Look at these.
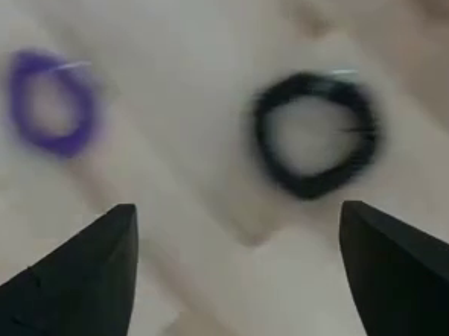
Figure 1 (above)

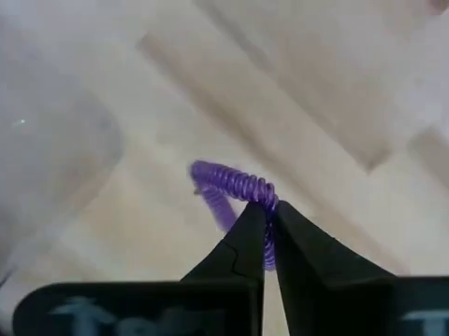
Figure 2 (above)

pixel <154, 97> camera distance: 19 cm
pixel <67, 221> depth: 24 cm
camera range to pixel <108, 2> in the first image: 22 cm
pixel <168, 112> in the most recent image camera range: 19 cm
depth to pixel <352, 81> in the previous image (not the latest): 20 cm
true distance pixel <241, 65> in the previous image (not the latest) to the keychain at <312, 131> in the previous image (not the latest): 4 cm
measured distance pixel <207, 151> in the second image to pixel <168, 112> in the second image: 3 cm
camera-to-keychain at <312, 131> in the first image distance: 20 cm
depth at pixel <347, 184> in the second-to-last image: 20 cm
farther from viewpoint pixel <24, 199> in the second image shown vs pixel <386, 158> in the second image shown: Pixel <24, 199> in the second image shown
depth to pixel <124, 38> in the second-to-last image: 22 cm
